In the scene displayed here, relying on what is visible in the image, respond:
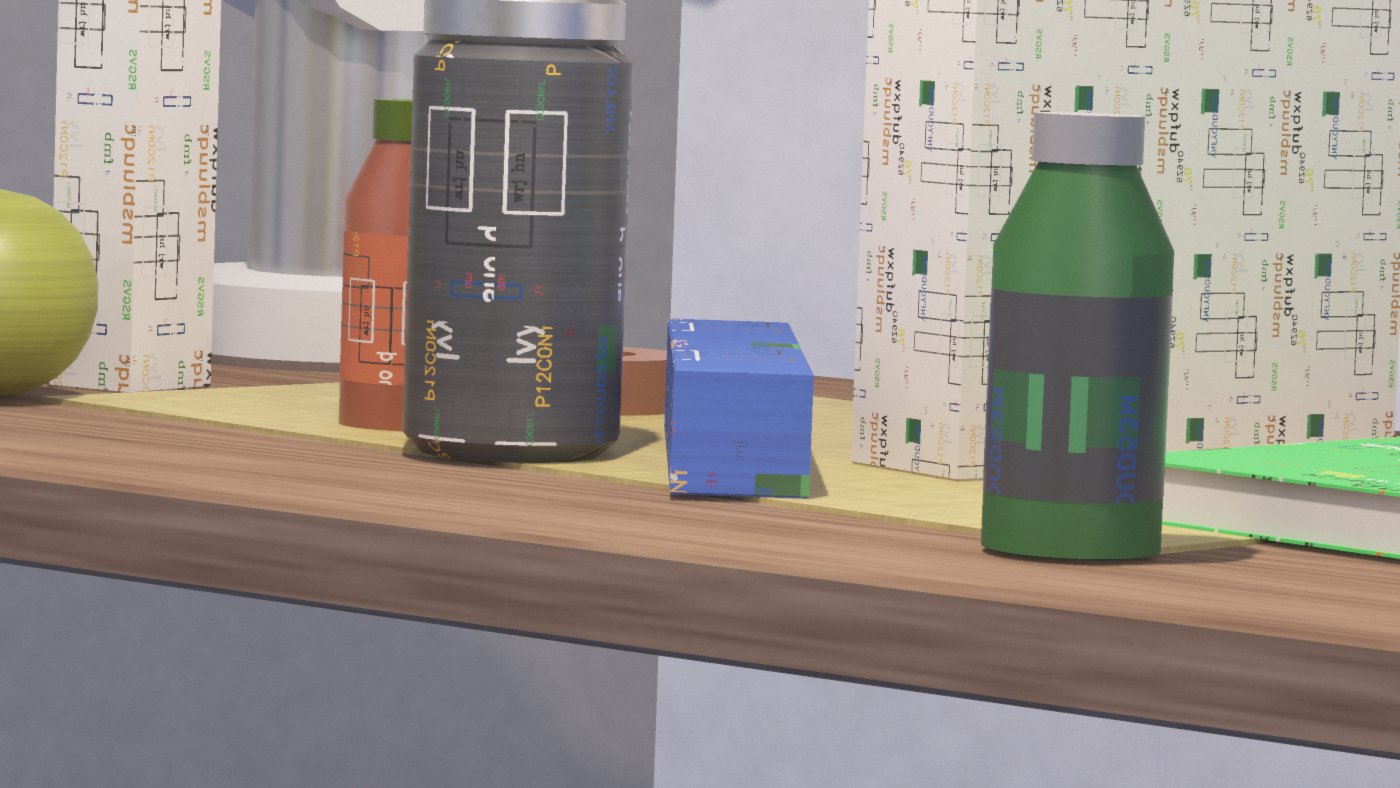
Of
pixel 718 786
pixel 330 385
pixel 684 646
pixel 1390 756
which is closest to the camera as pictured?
pixel 1390 756

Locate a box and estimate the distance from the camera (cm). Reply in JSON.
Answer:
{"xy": [737, 409], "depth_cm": 134.2}

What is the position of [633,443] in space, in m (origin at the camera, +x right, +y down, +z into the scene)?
(-0.022, 0.016, 1.492)

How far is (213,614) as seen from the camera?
167.19 inches

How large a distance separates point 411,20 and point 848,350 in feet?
1.33

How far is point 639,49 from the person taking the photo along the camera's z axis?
4192 millimetres

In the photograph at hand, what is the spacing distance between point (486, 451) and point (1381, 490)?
0.30 metres

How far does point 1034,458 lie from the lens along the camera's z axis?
1224mm

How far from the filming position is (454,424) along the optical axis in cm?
141.5

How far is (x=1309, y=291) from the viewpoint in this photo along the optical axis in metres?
1.49

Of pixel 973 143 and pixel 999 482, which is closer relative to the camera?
pixel 999 482

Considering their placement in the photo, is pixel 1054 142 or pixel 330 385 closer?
pixel 1054 142

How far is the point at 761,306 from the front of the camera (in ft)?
6.94

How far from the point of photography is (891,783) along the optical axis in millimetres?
2087

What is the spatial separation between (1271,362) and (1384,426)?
0.06 m

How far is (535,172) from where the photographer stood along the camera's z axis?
4.608 feet

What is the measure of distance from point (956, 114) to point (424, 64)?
16.5 cm

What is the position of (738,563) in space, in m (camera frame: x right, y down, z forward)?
(0.010, 0.045, 1.207)
